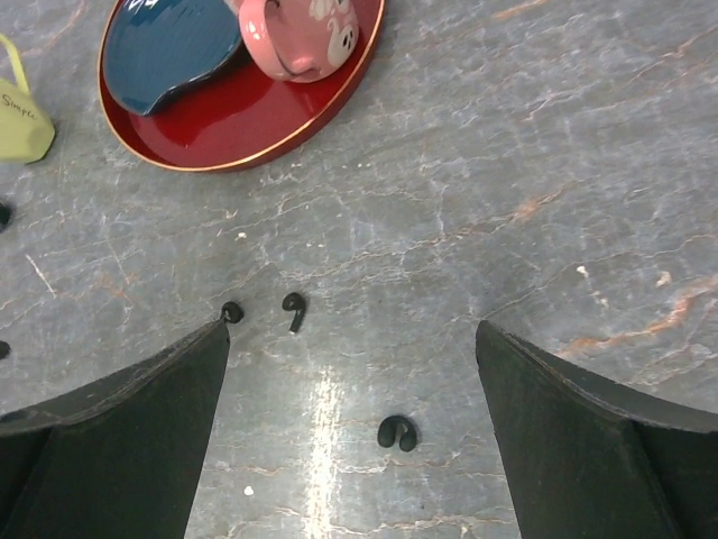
the red tray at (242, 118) offset from the jaw tips along pointing direction (millimeters):
286
the blue dish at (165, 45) offset from the jaw tips along pointing direction (millimeters):
367
the pink mug offset from the jaw tips along pointing direction (millimeters):
266
fingertip-to-red tray lateral offset (millimeters):
left: 101
